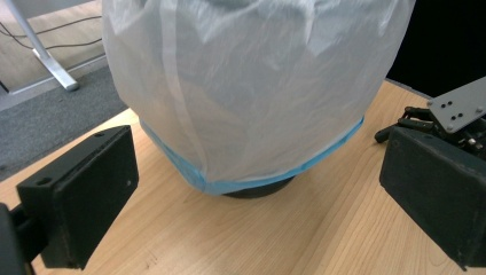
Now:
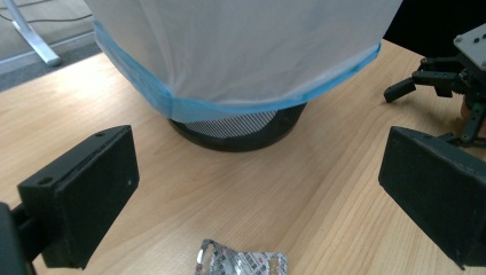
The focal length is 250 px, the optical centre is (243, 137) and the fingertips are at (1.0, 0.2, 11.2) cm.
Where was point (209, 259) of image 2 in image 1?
out of view
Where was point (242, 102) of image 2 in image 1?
[256, 179]
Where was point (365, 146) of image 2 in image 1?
[358, 186]
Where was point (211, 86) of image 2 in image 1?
[235, 174]
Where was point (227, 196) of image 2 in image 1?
[244, 238]
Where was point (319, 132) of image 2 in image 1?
[318, 175]
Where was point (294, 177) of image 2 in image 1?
[298, 218]
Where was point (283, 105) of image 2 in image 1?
[287, 176]
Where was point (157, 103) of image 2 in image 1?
[193, 183]
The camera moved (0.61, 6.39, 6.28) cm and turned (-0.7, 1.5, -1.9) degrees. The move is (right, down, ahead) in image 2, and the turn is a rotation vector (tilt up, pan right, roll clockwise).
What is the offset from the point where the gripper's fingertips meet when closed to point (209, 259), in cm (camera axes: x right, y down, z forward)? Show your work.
In image 1: out of view, so can't triangulate
Depth by eye ≈ 20.7 cm
Right of the camera = (x - centre x) × depth / focal length = (209 - 243) × 20.7 / 250 = -2.8 cm
Down from the camera = (y - centre y) × depth / focal length = (259 - 137) × 20.7 / 250 = 10.1 cm
Offset = (right, down, depth) - fingertips = (-2.8, 10.1, 20.7) - (1.0, 0.2, 11.2) = (-3.8, 9.9, 9.5) cm
If I closed now, would that point be between the fingertips? no
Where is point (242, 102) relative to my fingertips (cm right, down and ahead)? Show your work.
In image 1: (256, 179)
Lens distortion: small
Without the rotation = (256, 179) rotated by (0.7, -1.5, 1.9) degrees = (248, 176)
Disparity in y = 176 - 102 = 74 px
Pixels from centre = 176 - 137 = 39 px
Depth = (focal length × move down - pixels from centre × move ahead) / disparity = (250 × 6.39 - 39 × 6.28) / 74 = (1597.5 - 244.92) / 74 = 1352.58 / 74 = 18.3 cm
Right of the camera = (x - centre x) × depth / focal length = (242 - 243) × 18.3 / 250 = -0.1 cm
Down from the camera = (y - centre y) × depth / focal length = (102 - 137) × 18.3 / 250 = -2.6 cm
Offset = (right, down, depth) - fingertips = (-0.1, -2.6, 18.3) - (1.0, 0.2, 11.2) = (-1.1, -2.8, 7.1) cm
If I closed now, would that point be between the fingertips? no
